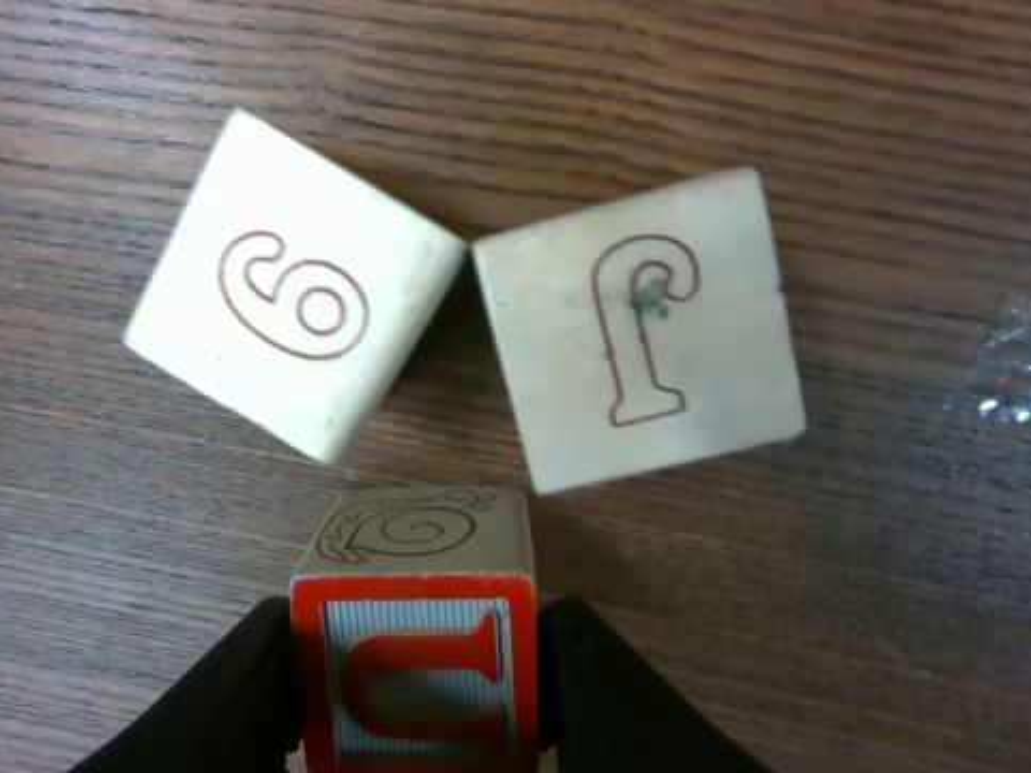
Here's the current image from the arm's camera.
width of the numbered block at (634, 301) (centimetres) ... 3
